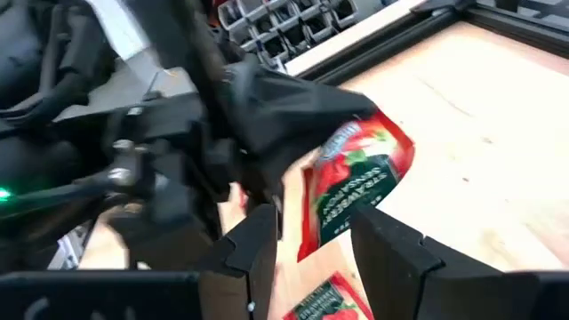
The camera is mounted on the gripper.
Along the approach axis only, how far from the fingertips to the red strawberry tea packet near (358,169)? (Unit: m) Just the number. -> 0.036
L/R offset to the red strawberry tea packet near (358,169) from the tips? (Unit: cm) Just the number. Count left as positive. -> -2.5
